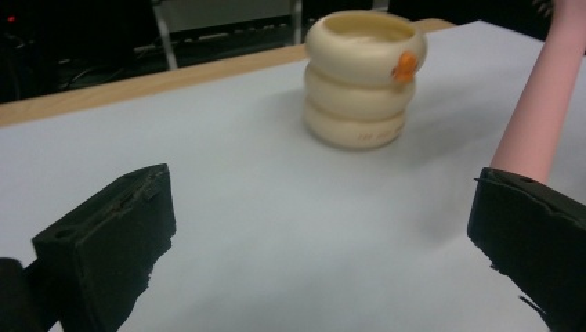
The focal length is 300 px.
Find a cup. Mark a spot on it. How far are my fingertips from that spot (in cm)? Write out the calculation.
Where the fingertips would meet: at (318, 186), depth ≈ 11.4 cm
Cup: at (362, 83), depth ≈ 23.9 cm
Forward = object depth − fingertip depth = 23.9 − 11.4 = 12.5 cm
Right of the fingertips ≈ 4.6 cm
Down from the fingertips ≈ -7.3 cm
Distance = √(forward² + right² + down²) = √(12.5² + 4.6² + (-7.3)²) = 15.2 cm
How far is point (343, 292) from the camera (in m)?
0.188
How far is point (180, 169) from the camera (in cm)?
26.6
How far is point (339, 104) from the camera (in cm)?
25.6
